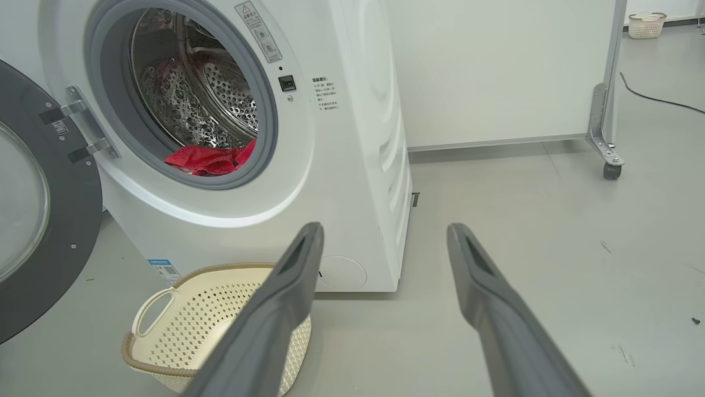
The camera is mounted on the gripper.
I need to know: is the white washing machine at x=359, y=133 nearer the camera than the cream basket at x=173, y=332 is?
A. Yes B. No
A.
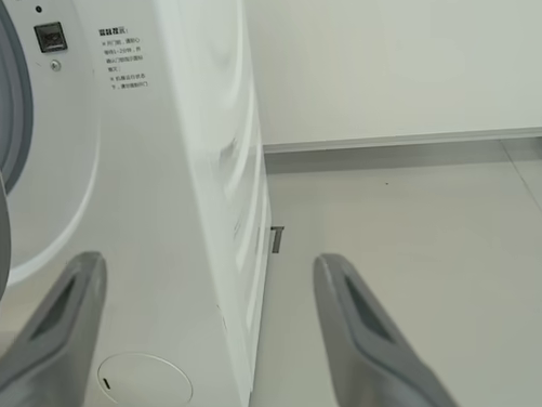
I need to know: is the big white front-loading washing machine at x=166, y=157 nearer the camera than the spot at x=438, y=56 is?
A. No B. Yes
B.
